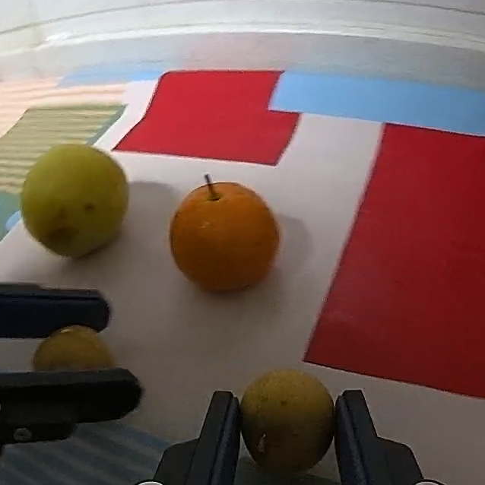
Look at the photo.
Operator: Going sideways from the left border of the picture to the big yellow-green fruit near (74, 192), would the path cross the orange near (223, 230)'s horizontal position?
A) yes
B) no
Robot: B
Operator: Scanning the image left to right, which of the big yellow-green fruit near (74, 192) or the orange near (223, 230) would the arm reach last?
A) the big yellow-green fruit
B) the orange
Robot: B
